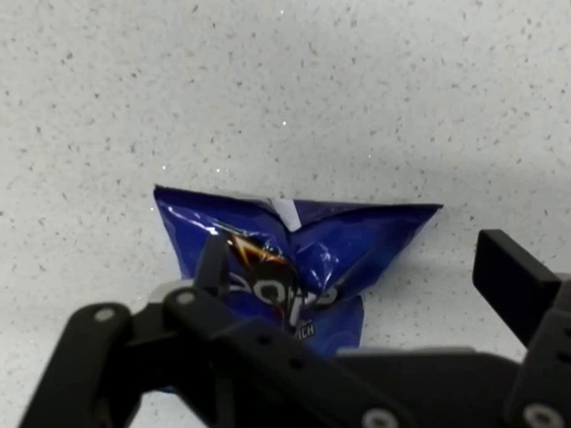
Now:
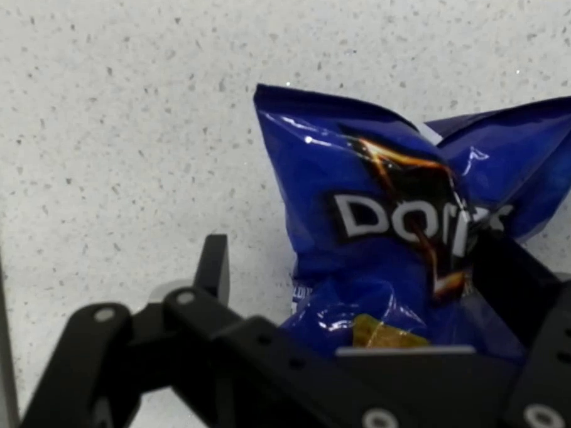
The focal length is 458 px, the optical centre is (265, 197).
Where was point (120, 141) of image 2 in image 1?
[47, 185]
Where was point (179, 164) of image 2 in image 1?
[96, 206]
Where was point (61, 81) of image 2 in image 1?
out of view
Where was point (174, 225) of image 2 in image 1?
[92, 253]
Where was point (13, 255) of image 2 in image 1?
out of view
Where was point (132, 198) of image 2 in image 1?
[55, 230]
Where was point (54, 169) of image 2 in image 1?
out of view
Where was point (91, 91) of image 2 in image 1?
[22, 144]
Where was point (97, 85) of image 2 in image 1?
[27, 140]
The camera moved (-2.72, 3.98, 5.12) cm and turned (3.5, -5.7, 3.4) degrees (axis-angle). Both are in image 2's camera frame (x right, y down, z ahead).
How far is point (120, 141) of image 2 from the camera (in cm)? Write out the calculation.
Same point in image 1: (47, 185)
Lens distortion: small
Corrected for the turn = (47, 185) rotated by (-3.5, 5.7, -3.4) degrees = (101, 224)
Parallax in y = 224 - 141 = 83 px
Pixels from centre = 224 - 197 = 27 px
Depth = (focal length * move down - pixels from centre * move ahead) / parallax = (458 * 3.98 - 27 * 5.12) / 83 = (1822.84 - 138.24) / 83 = 1684.6 / 83 = 20.3 cm
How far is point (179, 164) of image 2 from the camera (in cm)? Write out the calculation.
Same point in image 1: (96, 206)
Lens distortion: small
Corrected for the turn = (96, 206) rotated by (-3.5, 5.7, -3.4) degrees = (147, 242)
Parallax in y = 242 - 164 = 78 px
Pixels from centre = 242 - 197 = 45 px
Depth = (focal length * move down - pixels from centre * move ahead) / parallax = (458 * 3.98 - 45 * 5.12) / 78 = (1822.84 - 230.4) / 78 = 1592.44 / 78 = 20.4 cm
